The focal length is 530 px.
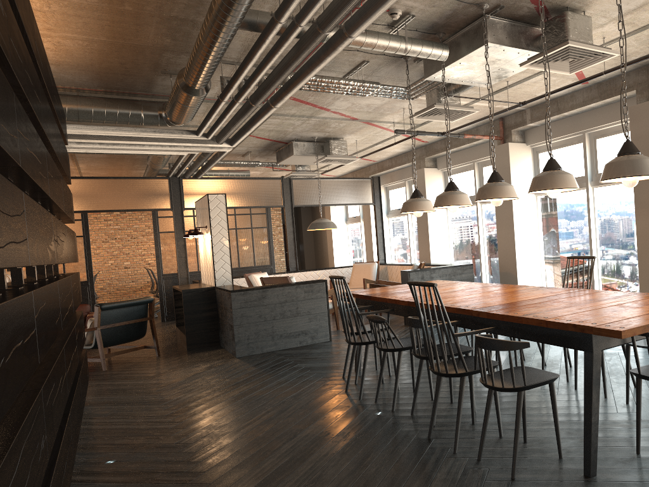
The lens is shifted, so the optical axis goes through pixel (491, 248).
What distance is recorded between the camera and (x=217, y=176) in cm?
1075

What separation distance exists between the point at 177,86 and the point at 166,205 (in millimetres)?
5668

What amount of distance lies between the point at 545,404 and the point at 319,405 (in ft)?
6.04

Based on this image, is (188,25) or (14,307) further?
(188,25)

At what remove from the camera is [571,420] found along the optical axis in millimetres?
3543

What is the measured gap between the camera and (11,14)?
2.15 meters

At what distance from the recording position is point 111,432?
397cm

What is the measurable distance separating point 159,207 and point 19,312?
29.6 ft

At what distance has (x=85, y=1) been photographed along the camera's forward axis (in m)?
3.67

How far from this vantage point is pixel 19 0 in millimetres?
2447

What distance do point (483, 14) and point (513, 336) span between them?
2572 mm

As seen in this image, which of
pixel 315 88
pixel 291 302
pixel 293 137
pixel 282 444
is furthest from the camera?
pixel 293 137

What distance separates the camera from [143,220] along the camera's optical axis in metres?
13.4

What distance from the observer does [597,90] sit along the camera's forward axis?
676 centimetres

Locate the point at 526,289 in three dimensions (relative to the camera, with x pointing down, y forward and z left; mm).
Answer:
(351, 4555, -300)

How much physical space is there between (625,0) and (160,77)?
456 centimetres

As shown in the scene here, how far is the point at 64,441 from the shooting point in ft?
8.81

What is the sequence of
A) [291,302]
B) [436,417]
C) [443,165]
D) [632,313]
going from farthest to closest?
[443,165] > [291,302] > [436,417] > [632,313]

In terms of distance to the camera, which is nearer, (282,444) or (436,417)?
(282,444)

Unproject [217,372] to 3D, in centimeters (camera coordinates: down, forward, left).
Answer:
(134, 571, 296)

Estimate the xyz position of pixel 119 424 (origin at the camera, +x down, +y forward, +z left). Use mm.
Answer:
(1383, 4153, 2928)

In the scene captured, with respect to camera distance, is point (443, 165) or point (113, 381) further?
point (443, 165)

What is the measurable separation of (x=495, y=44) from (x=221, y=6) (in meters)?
2.05
